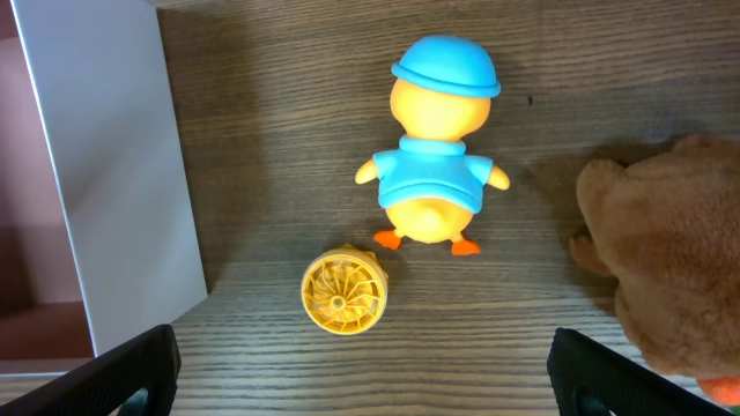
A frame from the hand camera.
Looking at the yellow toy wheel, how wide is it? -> 50 mm
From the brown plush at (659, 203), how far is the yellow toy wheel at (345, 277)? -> 155 mm
